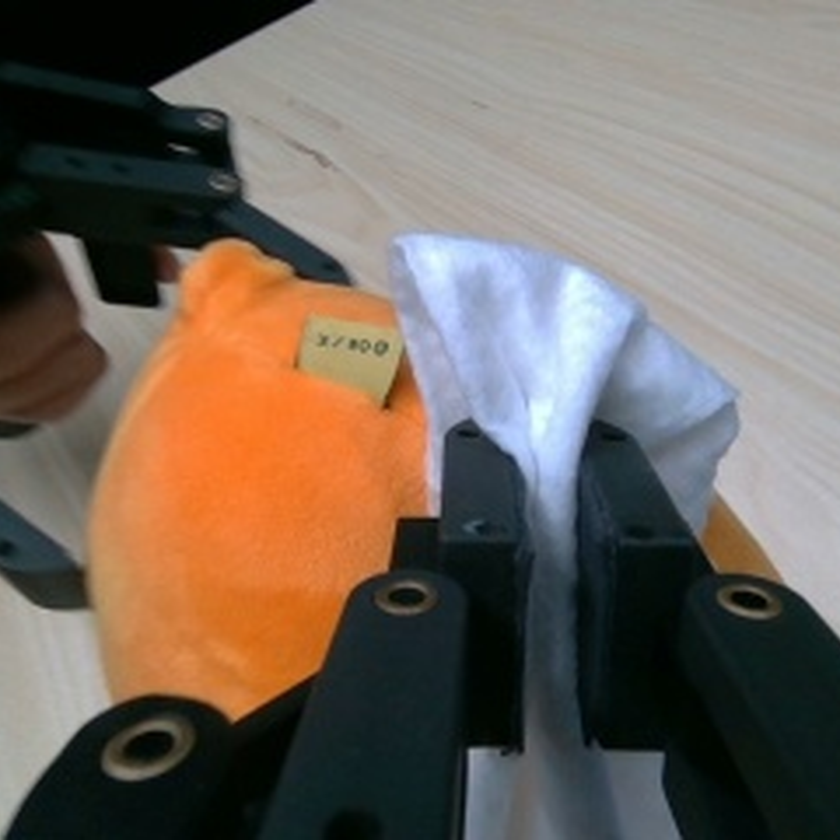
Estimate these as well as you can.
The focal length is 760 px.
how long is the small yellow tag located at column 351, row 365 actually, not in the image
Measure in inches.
0.7 inches.
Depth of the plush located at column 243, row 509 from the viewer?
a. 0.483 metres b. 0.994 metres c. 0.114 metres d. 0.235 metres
c
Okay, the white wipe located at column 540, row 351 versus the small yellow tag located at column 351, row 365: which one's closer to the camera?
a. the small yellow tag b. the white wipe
b
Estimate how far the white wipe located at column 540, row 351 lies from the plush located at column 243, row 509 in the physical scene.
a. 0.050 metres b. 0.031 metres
a
